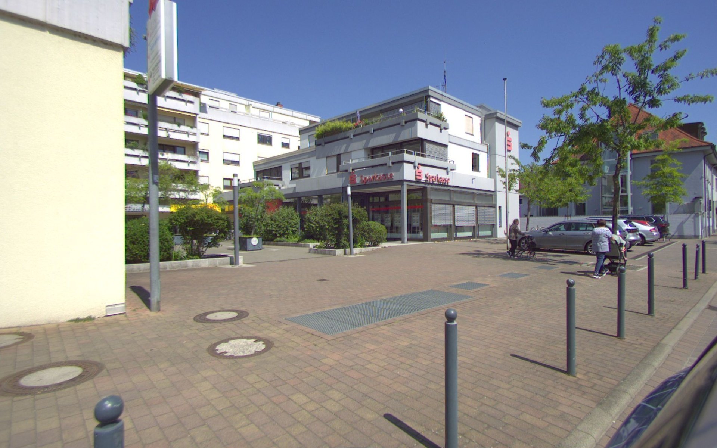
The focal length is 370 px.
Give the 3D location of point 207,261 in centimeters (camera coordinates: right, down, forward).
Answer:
(-490, 136, 1238)

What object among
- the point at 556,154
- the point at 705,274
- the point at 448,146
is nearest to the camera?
the point at 705,274

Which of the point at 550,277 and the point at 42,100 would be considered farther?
the point at 550,277

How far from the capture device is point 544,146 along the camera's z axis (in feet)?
41.4

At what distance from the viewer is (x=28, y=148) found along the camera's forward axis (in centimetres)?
485

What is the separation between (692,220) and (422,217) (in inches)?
895

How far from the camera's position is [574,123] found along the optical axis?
472 inches

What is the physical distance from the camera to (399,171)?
20.8m

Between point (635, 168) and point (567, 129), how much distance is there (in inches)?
1100

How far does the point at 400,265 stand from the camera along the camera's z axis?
11.6 meters

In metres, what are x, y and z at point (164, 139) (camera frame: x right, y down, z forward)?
(-17.87, -7.35, 35.05)

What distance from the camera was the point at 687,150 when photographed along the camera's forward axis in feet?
102

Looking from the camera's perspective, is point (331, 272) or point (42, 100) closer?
point (42, 100)

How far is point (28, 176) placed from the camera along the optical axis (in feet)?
15.9

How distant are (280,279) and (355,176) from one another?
1506 centimetres

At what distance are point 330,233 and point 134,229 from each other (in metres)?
8.24

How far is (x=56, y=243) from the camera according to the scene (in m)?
5.05

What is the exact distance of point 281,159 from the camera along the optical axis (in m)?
32.9

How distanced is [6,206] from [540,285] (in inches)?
375

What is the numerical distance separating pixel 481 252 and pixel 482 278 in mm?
7225

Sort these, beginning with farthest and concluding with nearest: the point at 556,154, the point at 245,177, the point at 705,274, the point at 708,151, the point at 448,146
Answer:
the point at 245,177, the point at 708,151, the point at 448,146, the point at 556,154, the point at 705,274

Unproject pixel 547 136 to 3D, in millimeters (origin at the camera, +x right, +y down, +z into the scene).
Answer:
(6593, -2729, 12629)

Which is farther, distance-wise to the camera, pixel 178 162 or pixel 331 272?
pixel 178 162
